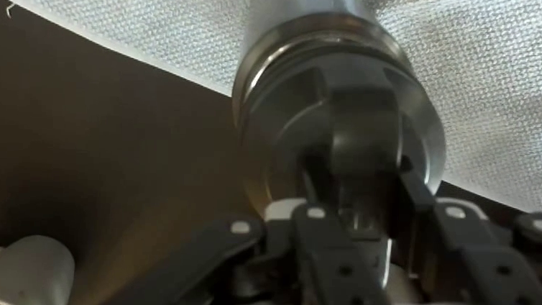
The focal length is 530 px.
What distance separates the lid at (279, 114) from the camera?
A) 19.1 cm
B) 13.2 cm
A)
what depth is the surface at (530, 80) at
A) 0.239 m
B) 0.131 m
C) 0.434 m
C)
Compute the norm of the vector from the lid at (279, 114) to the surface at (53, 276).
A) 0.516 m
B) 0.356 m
B)
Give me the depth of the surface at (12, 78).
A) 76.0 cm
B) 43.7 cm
B)
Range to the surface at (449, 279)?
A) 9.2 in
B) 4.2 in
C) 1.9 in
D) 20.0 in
B)
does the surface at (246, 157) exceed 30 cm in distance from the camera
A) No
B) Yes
A)
